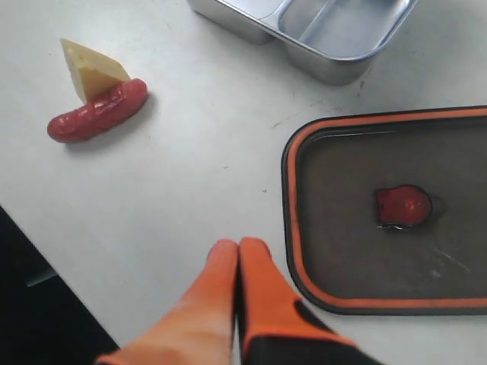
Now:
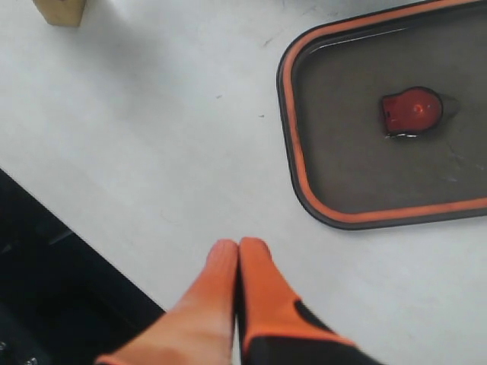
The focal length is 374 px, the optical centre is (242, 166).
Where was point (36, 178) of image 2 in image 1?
[38, 222]
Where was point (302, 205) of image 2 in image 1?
[294, 283]
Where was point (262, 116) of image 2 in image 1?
[265, 191]
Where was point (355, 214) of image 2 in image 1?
[344, 299]
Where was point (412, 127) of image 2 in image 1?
[403, 221]
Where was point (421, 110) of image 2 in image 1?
[412, 207]
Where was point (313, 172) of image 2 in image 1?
[307, 251]
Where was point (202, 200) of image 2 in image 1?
[197, 264]
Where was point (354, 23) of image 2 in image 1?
[357, 121]
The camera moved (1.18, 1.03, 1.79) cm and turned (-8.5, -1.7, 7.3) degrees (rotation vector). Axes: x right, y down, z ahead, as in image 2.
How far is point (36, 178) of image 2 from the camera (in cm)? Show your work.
Match in image 1: (38, 222)
Lens distortion: small
Corrected for the turn = (38, 222) rotated by (8.5, 1.7, -7.3) degrees = (60, 190)
Disparity in x = 60 - 36 = 24 px
Pixels from centre = 60 - 242 = -182 px
Depth = (focal length * move right - pixels from centre * move ahead) / disparity = (374 * 1.18 - (-182) * 1.79) / 24 = (441.32 - (-325.78)) / 24 = 767.1 / 24 = 32.0 cm
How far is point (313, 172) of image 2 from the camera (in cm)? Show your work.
Match in image 1: (307, 251)
Lens distortion: small
Corrected for the turn = (307, 251) rotated by (8.5, 1.7, -7.3) degrees = (324, 185)
Disparity in y = 185 - 172 = 13 px
Pixels from centre = 185 - 166 = 19 px
Depth = (focal length * move down - pixels from centre * move ahead) / disparity = (374 * 1.03 - 19 * 1.79) / 13 = (385.22 - 34.01) / 13 = 351.21 / 13 = 27.0 cm
